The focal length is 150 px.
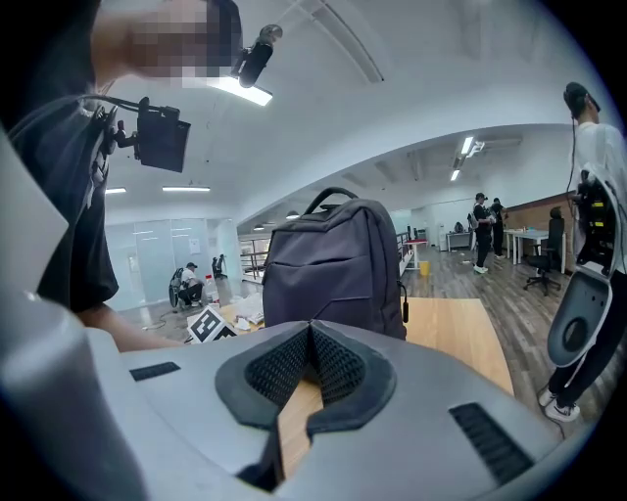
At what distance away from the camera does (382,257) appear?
0.208 m

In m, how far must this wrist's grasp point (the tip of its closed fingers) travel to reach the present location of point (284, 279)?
0.179

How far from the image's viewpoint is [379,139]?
1.701 meters

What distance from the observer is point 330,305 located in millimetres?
213

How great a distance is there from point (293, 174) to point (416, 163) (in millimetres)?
4132

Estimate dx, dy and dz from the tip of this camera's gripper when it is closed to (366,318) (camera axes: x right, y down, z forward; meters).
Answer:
(0.086, 0.047, 0.085)

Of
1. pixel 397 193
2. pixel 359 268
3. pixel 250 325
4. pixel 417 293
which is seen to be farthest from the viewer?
pixel 397 193

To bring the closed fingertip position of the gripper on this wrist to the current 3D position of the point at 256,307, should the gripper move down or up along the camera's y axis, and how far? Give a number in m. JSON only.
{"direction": "down", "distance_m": 0.234}

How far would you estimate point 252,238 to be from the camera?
5.441 meters

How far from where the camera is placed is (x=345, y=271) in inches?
8.52

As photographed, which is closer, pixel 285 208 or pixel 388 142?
pixel 388 142

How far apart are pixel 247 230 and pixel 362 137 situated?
4.820m

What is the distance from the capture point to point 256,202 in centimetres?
396.9

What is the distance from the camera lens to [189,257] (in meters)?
3.809

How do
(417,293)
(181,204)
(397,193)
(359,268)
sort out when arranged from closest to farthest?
(359,268) → (417,293) → (181,204) → (397,193)

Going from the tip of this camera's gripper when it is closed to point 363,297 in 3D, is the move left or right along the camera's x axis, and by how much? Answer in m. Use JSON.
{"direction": "right", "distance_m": 0.079}

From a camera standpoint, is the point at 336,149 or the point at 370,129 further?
the point at 336,149

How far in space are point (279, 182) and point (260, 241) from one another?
3043mm

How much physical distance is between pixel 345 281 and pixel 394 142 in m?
2.270

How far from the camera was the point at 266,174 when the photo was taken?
11.322 ft

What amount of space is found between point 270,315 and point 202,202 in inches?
211.59

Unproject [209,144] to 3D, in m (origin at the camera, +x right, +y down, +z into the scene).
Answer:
(-2.356, -2.403, 2.596)

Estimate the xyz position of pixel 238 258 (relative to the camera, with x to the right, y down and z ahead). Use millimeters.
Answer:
(-2541, 370, 4871)

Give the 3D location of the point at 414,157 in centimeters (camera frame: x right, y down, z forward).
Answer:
(322.3, -284.7, 363.2)

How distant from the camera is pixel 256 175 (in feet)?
12.413

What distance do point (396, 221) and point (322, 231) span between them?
654.3 centimetres

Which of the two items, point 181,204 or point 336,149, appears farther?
point 181,204
